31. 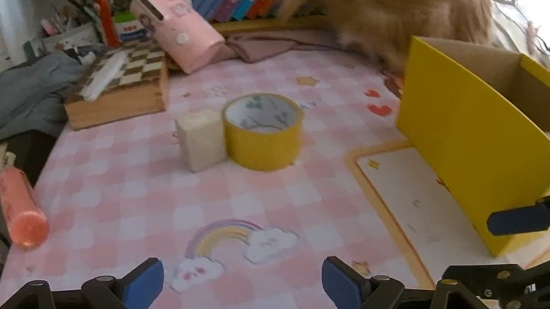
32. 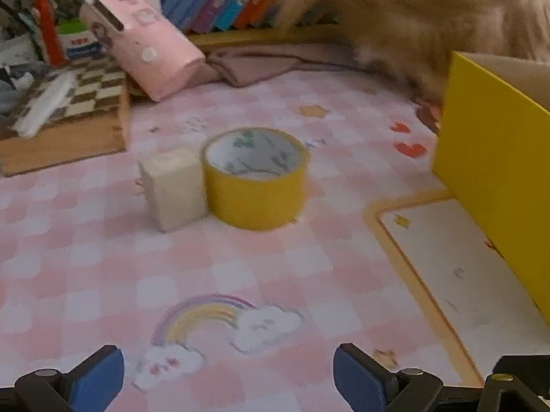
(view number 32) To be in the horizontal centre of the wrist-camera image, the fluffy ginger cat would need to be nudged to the left.
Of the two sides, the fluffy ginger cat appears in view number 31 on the right.
